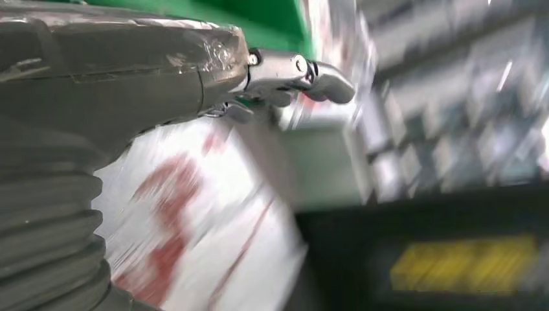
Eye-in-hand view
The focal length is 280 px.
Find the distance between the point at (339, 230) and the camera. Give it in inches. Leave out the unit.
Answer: 12.6
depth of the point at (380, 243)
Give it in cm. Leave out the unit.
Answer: 29.3
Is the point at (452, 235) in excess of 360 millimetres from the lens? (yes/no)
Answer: No.
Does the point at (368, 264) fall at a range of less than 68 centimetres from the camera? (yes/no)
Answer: Yes.
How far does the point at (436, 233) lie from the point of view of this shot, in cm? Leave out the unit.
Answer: 26.0
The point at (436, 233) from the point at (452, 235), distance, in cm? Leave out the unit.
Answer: 1.3
